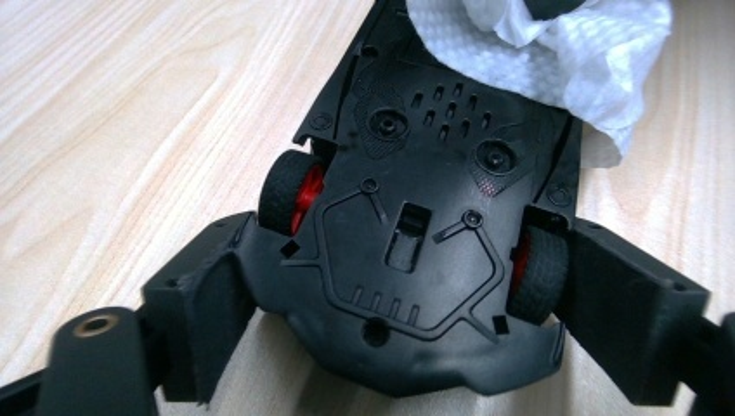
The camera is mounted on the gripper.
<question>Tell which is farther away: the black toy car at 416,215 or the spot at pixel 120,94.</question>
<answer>The spot at pixel 120,94</answer>
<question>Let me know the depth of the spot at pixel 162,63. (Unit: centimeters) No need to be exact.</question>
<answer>16 cm</answer>
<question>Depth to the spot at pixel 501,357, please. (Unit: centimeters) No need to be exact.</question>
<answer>7 cm</answer>
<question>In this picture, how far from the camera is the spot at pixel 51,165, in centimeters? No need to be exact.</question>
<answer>14 cm</answer>
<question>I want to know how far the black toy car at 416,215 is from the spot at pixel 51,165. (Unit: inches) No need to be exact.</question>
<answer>6 in</answer>
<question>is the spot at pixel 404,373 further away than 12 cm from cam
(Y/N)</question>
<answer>N</answer>
